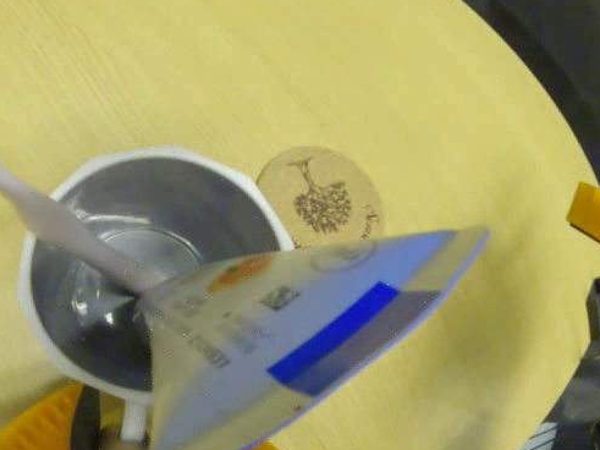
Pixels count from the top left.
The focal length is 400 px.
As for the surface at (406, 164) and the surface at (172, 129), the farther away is the surface at (406, 164).
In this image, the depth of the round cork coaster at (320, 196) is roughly 0.277 m.
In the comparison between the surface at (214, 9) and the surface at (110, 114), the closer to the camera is the surface at (110, 114).
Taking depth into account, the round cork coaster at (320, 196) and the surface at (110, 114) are 0.162 m apart.
